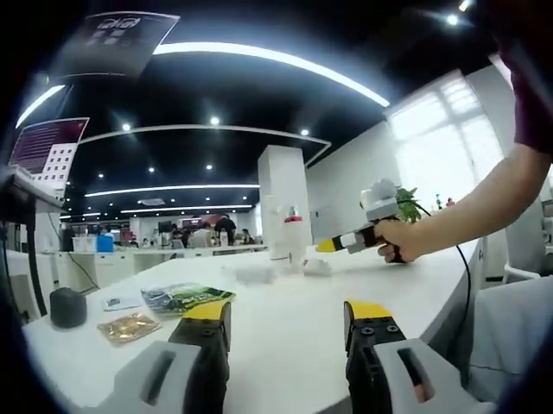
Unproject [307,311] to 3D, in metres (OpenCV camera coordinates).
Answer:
(0.024, 0.099, 0.172)

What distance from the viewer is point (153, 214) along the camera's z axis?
4692mm

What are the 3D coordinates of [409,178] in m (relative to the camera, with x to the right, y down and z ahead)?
(1.794, -0.563, 2.130)

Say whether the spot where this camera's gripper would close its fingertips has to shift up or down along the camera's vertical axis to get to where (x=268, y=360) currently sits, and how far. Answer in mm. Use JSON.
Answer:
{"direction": "down", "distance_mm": 42}

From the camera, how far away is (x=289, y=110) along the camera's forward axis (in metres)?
2.492

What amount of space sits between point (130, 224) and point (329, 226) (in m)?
5.939

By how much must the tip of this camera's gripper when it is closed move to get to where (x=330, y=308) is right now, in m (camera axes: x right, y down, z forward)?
(0.052, 0.046, 0.048)

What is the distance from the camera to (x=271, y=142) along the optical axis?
336.0 cm

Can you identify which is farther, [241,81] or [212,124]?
[212,124]

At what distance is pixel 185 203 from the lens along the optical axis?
198.93 inches

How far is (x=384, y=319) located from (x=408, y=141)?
114.64 inches

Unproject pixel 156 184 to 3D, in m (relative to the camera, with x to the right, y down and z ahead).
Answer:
(-3.434, -0.899, 4.022)

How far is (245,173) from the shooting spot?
4.479m

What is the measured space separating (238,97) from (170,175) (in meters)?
2.860

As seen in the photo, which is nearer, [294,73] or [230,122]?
[294,73]

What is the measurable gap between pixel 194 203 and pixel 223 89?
13.144 feet

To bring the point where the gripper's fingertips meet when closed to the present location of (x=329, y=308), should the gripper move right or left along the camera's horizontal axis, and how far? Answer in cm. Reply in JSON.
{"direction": "right", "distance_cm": 5.1}

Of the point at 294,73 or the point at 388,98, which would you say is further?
the point at 388,98

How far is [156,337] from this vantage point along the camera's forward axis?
0.097 meters

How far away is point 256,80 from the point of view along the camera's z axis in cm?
183.0

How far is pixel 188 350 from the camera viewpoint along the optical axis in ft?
0.162

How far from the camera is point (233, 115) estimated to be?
7.984ft

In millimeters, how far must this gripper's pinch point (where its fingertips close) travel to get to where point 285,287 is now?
160

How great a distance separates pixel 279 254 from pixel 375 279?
22.9cm

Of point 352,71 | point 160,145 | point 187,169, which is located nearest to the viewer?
point 352,71

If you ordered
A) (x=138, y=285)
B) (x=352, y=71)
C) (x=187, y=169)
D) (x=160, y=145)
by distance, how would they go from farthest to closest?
(x=187, y=169) > (x=160, y=145) > (x=352, y=71) > (x=138, y=285)

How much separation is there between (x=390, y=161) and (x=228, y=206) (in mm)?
4463
